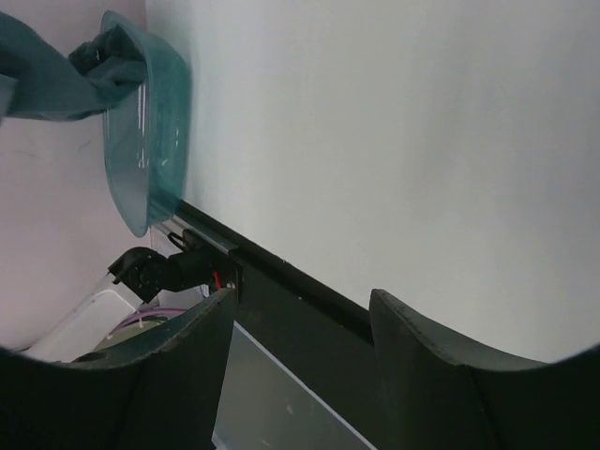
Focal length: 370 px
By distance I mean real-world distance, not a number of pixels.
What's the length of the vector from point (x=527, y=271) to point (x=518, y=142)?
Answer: 9.0 cm.
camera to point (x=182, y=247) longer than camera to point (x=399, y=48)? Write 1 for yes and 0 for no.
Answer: 1
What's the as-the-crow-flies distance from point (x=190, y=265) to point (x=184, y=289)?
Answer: 4.1 cm.
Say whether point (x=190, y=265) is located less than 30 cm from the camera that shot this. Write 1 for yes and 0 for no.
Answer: 0
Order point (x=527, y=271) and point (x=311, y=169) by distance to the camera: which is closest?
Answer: Point (x=527, y=271).
